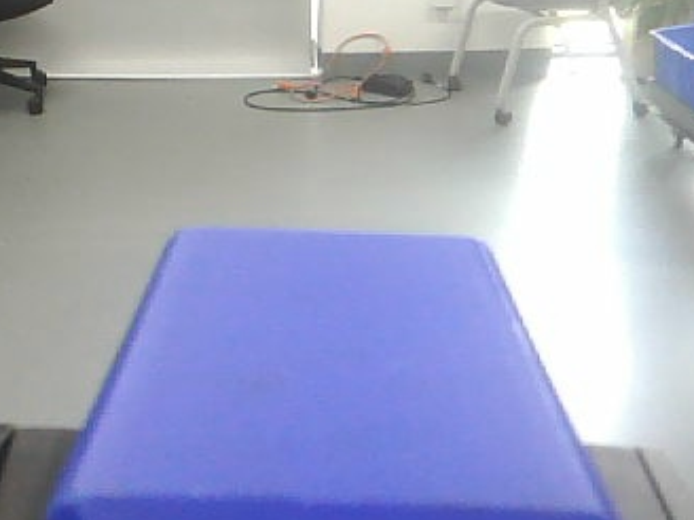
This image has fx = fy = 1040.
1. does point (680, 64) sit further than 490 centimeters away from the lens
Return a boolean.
false
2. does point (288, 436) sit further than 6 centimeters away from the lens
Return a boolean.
true
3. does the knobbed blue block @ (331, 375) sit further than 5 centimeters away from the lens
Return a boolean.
true
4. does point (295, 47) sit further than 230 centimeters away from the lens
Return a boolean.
true
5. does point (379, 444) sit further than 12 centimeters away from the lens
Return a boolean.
false
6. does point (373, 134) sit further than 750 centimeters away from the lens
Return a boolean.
false
